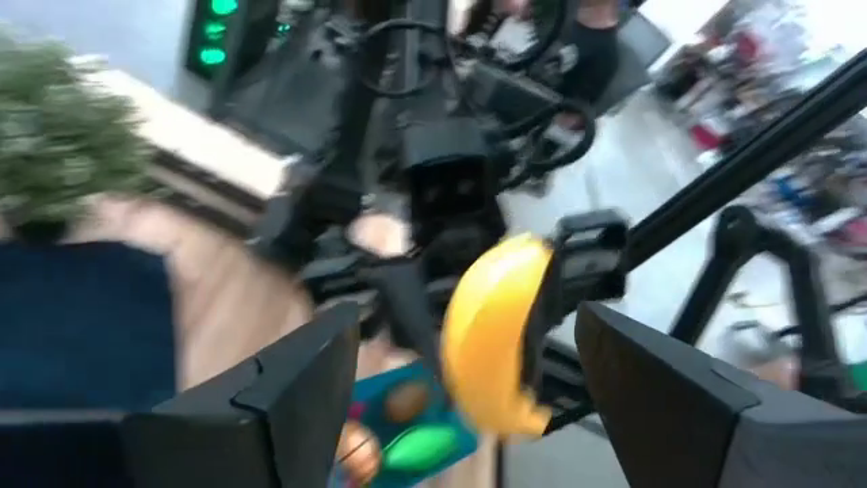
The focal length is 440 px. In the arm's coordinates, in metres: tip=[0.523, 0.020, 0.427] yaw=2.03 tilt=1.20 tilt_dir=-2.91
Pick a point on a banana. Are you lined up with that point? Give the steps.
Banana: at (495, 332)
Going straight down, the gripper lands: below the picture
Gap right in the picture ~ 0.016 m
Gap up in the picture ~ 0.011 m
Picture right, in the arm's axes = (cos(yaw), sin(yaw)) = (cos(2.03), sin(2.03)) = (-0.443, 0.896)
Picture up, in the arm's axes = (-sin(yaw), cos(yaw)) = (-0.896, -0.443)
Move = gap right * picture right + gap up * picture up = 0.016 * (-0.443, 0.896) + 0.011 * (-0.896, -0.443) = (-0.017, 0.009) m
Goal = tip + move = (0.523, 0.020) + (-0.017, 0.009) = (0.506, 0.029) m
Distance to move = sqrt((-0.017)**2 + 0.009**2) = 0.019 m
Lined up (within 0.02 m)? 0.019 < 0.02, so yes
